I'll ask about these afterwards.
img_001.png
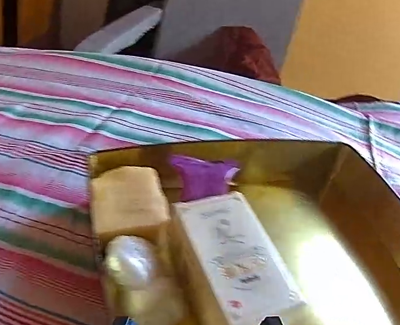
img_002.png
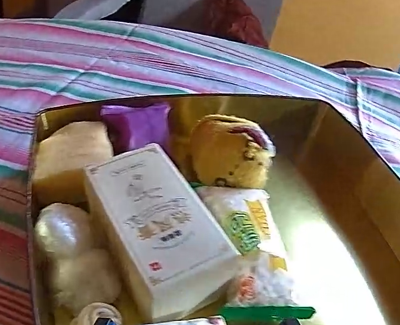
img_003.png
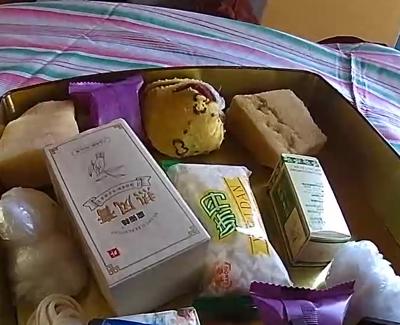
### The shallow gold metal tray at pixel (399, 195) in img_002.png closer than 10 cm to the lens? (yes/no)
No

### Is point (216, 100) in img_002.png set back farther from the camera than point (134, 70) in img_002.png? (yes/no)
No

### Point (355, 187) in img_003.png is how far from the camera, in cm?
29.4 cm

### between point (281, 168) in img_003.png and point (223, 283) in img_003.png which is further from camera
Point (281, 168) in img_003.png

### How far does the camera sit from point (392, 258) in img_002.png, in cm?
27.5 cm

